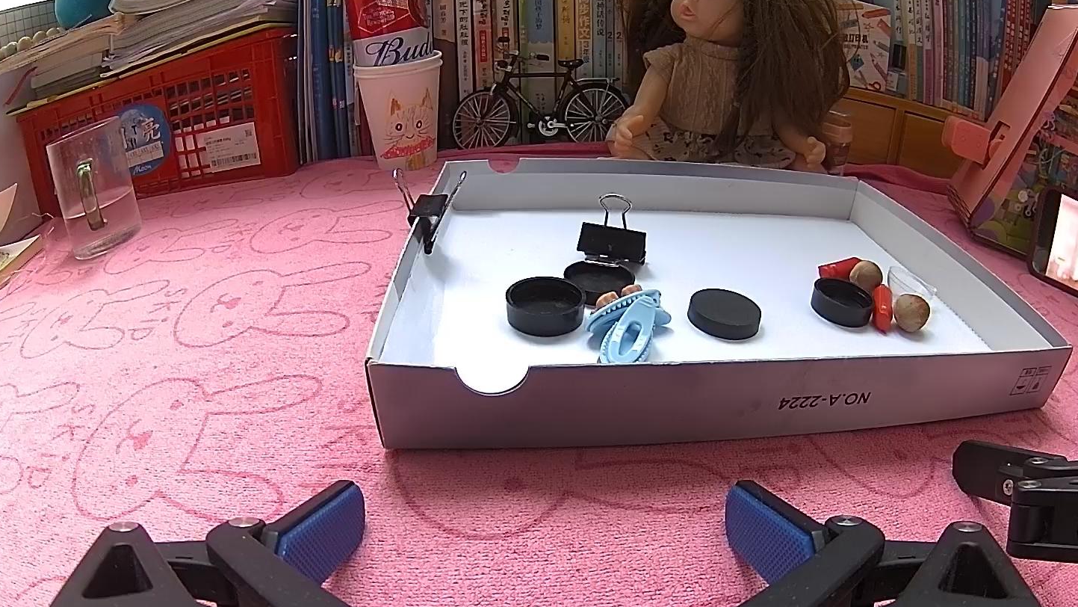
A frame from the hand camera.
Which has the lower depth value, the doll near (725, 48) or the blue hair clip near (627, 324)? the blue hair clip
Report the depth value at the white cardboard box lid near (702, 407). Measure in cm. 16.9 centimetres
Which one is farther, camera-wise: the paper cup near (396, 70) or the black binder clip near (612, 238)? the paper cup
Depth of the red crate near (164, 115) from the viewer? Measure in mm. 427 millimetres
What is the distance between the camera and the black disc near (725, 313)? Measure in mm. 236 millimetres
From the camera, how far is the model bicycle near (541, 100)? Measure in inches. 19.6 inches
